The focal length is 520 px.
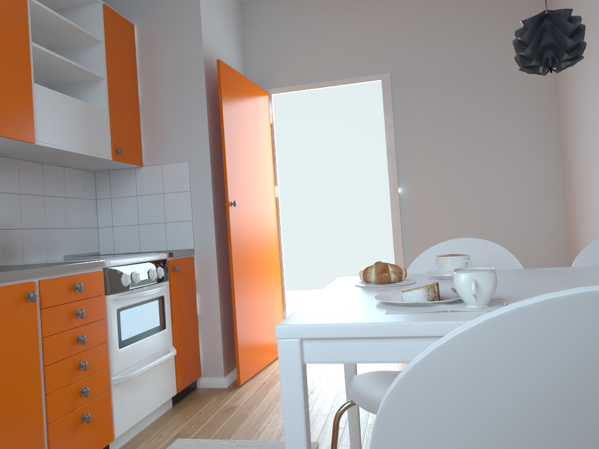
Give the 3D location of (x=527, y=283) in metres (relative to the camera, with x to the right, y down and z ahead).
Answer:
(0.58, 0.16, 1.23)

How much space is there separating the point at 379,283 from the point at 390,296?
0.91 feet

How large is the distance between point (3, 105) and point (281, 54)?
236 centimetres

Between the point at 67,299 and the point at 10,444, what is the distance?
1.78 feet

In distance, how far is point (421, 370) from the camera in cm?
49

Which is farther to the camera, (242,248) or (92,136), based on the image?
(242,248)

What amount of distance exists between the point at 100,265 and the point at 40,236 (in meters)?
0.83

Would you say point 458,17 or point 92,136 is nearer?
point 92,136

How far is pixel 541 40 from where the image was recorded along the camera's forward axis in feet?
4.29

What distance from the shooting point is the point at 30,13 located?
256 cm

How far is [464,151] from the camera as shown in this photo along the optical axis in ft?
12.3

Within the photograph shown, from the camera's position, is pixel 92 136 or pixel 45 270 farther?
pixel 92 136

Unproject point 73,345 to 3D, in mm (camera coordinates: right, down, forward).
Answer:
(-831, 501, 2052)

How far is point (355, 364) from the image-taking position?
65.5 inches

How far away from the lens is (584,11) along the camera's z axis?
2960 mm

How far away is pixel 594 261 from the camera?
163 centimetres

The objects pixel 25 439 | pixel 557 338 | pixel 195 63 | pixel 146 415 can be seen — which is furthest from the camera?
pixel 195 63

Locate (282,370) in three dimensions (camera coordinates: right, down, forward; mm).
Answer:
(-3, 265, 907)

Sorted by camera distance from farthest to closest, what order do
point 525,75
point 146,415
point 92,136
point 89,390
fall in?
point 525,75 → point 92,136 → point 146,415 → point 89,390

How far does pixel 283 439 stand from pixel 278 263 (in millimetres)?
1757

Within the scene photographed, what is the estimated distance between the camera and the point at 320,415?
2595mm

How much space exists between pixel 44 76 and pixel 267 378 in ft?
7.33

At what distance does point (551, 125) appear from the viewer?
3.62 m
